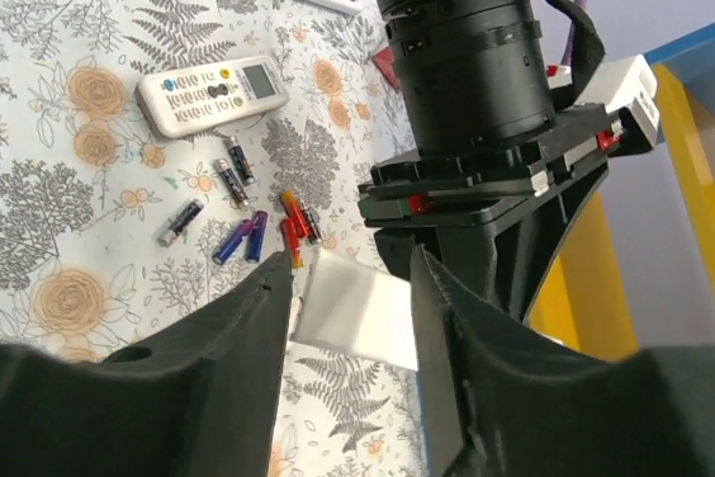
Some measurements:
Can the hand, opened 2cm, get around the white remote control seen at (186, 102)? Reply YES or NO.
NO
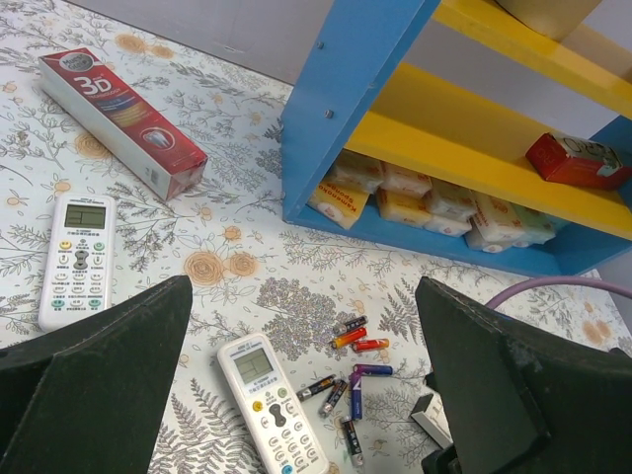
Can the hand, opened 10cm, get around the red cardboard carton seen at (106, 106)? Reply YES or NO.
YES
